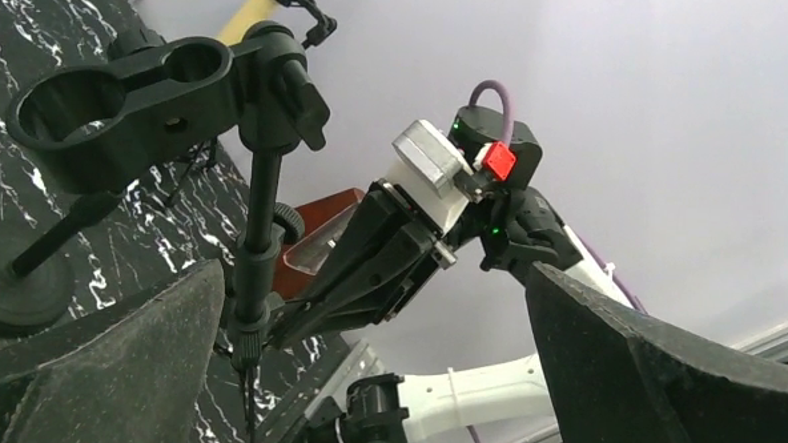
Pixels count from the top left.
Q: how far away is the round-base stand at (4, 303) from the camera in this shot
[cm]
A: approx. 42.6 cm
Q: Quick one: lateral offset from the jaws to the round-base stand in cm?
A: left: 30.9 cm
